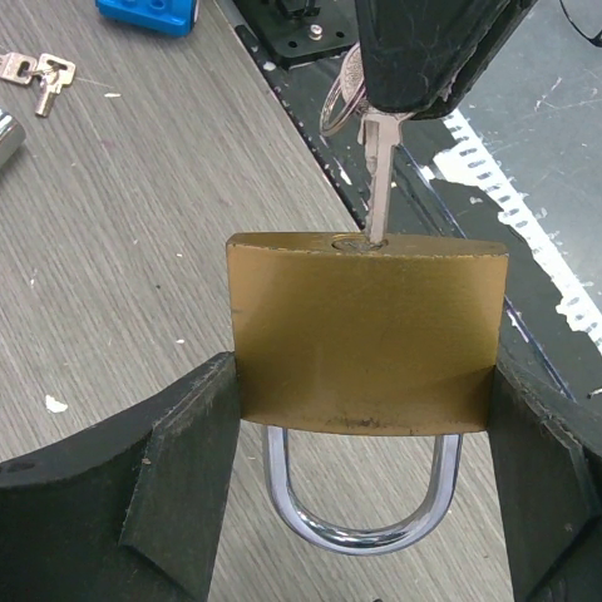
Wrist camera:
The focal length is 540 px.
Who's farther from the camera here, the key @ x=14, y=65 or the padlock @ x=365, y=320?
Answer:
key
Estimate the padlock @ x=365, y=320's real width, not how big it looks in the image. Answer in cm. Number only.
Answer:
6.5
